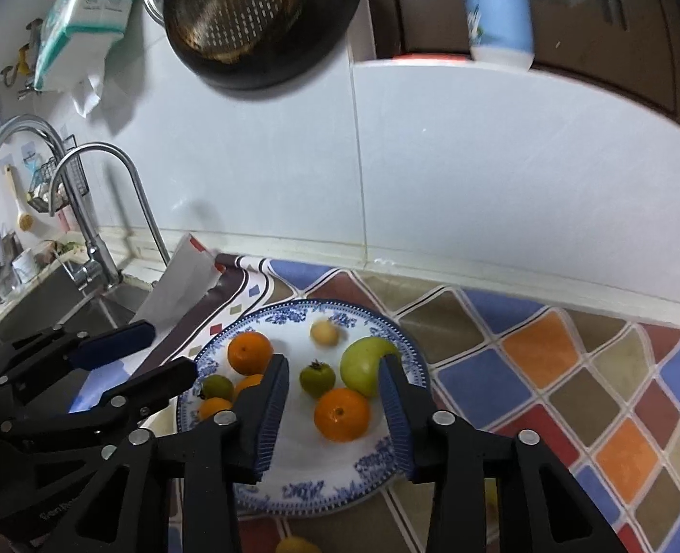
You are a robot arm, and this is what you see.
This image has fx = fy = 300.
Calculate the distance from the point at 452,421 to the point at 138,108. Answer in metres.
0.502 m
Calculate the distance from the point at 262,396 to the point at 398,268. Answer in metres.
0.237 m
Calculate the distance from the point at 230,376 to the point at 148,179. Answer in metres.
0.356 m
